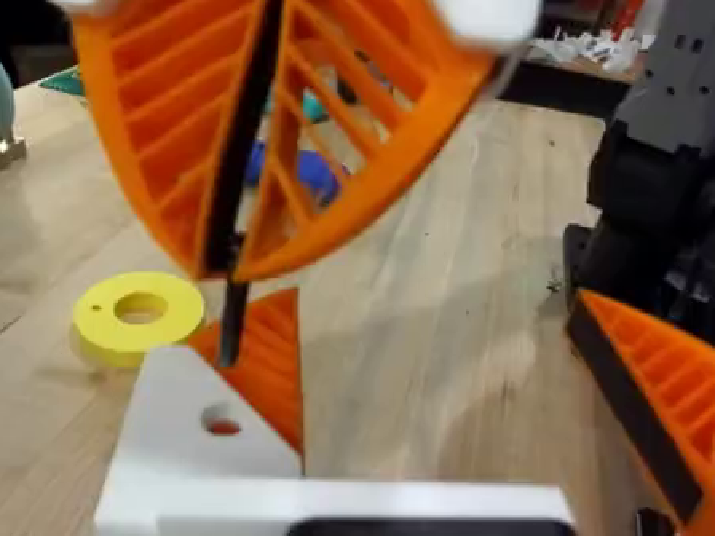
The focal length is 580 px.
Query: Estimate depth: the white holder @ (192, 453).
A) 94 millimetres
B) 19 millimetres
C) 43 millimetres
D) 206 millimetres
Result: A) 94 millimetres
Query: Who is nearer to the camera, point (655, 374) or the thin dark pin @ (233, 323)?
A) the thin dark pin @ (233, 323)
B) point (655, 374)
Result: A) the thin dark pin @ (233, 323)
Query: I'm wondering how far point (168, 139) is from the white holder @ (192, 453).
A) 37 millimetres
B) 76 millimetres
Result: B) 76 millimetres
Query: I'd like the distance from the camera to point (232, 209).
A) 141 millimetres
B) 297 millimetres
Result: A) 141 millimetres
